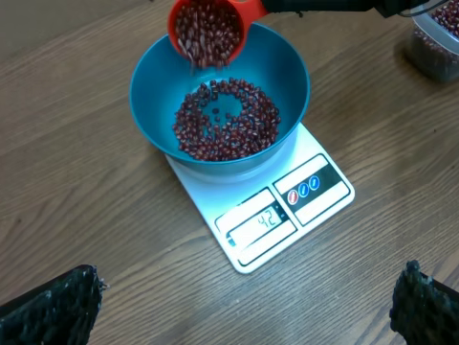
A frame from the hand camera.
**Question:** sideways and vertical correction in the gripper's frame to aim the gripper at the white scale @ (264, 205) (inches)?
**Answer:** right: 0.5 in, then down: 4.0 in

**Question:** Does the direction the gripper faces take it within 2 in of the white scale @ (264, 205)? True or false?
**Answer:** false

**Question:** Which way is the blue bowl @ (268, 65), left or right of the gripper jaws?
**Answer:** right

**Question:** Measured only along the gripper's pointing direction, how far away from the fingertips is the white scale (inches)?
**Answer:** 8.2 in

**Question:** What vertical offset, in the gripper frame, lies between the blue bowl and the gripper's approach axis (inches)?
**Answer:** up: 1.1 in

